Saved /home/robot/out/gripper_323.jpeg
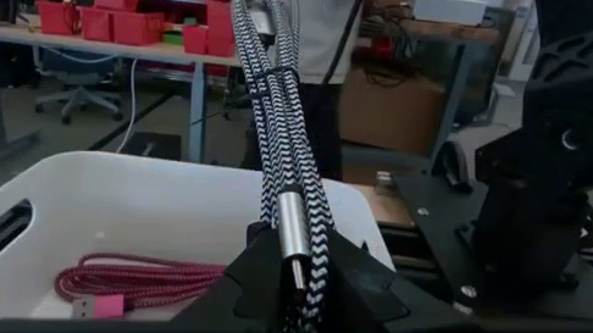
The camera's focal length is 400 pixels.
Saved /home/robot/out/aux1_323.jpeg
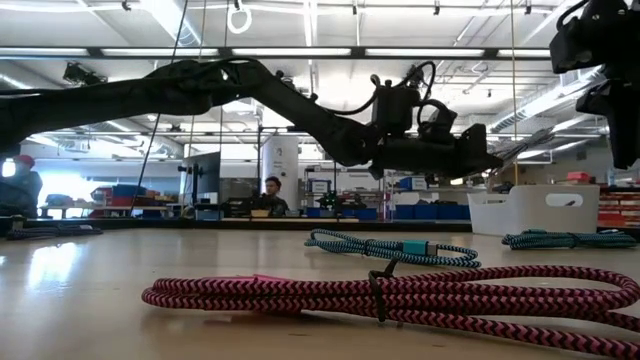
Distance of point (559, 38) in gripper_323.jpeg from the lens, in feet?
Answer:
0.8 feet
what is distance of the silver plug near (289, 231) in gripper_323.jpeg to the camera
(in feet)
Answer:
0.3 feet
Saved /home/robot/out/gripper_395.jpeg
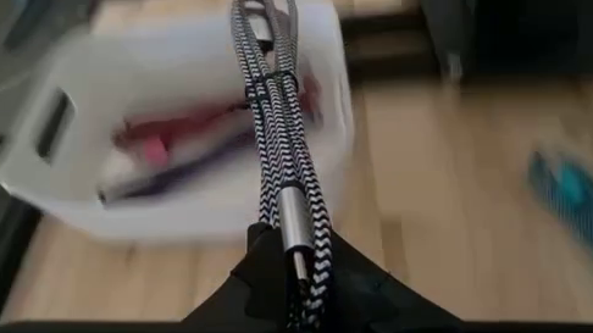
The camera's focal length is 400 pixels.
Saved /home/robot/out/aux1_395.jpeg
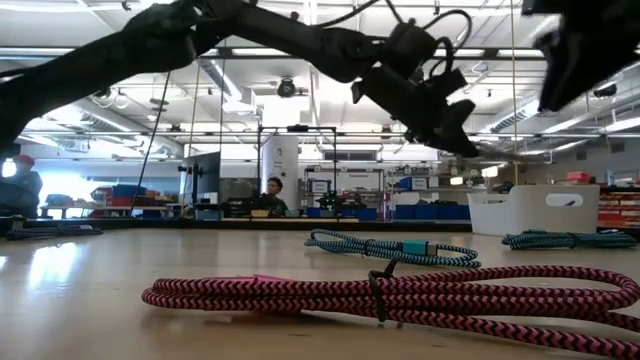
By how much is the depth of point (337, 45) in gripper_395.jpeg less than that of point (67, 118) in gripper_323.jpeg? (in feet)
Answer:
8.5 feet
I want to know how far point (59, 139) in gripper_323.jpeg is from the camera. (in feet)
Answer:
8.2 feet
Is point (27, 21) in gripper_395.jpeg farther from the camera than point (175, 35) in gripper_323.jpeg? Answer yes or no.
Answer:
yes
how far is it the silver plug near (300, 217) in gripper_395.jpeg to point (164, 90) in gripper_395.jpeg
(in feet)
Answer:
0.8 feet
